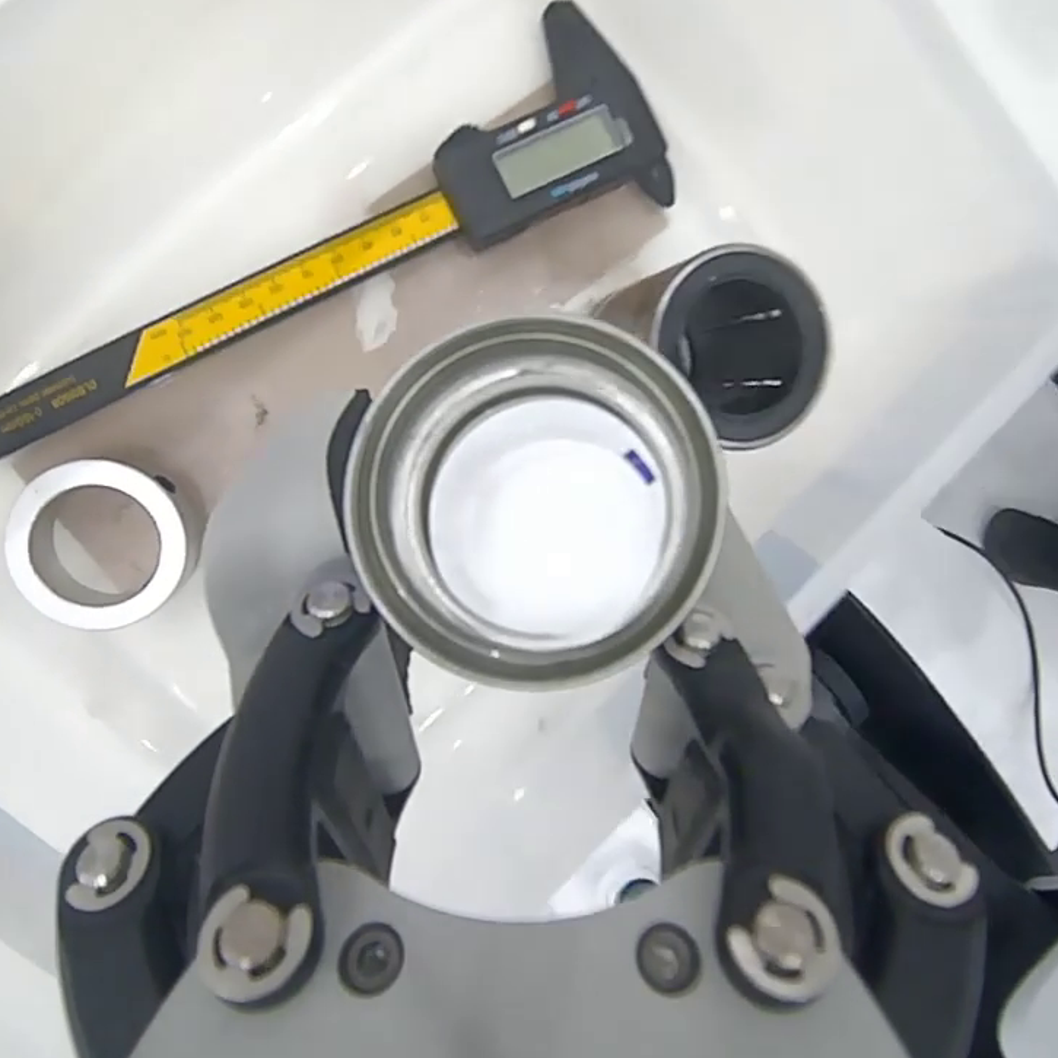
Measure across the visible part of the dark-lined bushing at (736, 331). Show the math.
Real span ~ 5.1 cm
Endpoints: (673, 268), (812, 406)
Apparent span = sqrt((812 - 673)**2 + (406 - 268)**2) = 196 px
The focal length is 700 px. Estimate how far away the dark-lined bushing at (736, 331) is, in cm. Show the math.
Distance = focal length * real span / apparent span = 700 * 5.1 / 196 = 18.2 cm
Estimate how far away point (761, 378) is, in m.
0.188
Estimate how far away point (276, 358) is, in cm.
21.7
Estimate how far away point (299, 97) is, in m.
0.216
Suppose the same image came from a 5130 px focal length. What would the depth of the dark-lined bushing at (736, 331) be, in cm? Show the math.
Distance = focal length * real span / apparent span = 5130 * 5.1 / 196 = 133.5 cm
